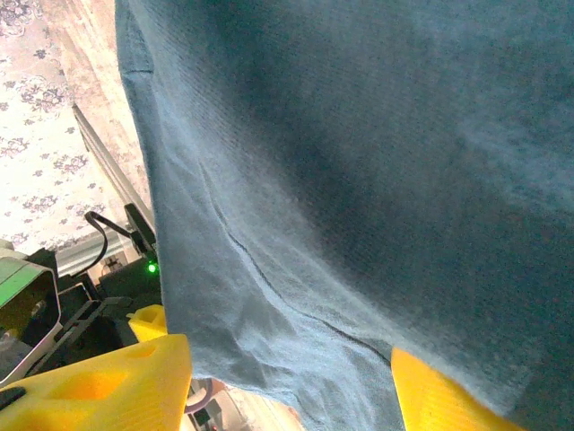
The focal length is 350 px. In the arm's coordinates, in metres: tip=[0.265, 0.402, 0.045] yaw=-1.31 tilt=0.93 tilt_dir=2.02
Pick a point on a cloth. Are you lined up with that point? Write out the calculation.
Cloth: at (360, 162)
Going straight down, the gripper lands at: (372, 293)
Gap right in the picture ≈ -0.003 m
Gap up in the picture ≈ 0.046 m
Picture right, in the arm's axes = (cos(yaw), sin(yaw)) = (cos(-1.31), sin(-1.31)) = (0.258, -0.966)
Picture up, in the arm's axes = (-sin(yaw), cos(yaw)) = (0.966, 0.258)
Move = gap right × picture right + gap up × picture up = -0.003 × (0.258, -0.966) + 0.046 × (0.966, 0.258) = (0.044, 0.015) m
New position = tip + move = (0.265, 0.402) + (0.044, 0.015) = (0.309, 0.417) m
Length of the move = √(0.044² + 0.015²) = 0.046 m
Lined up (within 0.02 m)? 0.046 ≥ 0.02, so no
